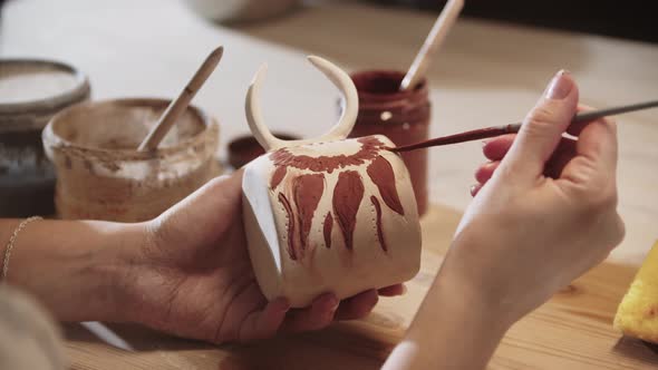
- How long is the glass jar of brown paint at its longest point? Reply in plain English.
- In real life, the glass jar of brown paint is about 0.093 m long.
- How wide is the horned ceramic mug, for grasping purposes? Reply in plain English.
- The real width of the horned ceramic mug is roughly 0.086 m.
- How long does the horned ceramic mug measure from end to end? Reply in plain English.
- Along its longest axis, the horned ceramic mug measures 0.123 m.
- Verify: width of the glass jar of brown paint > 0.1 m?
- No
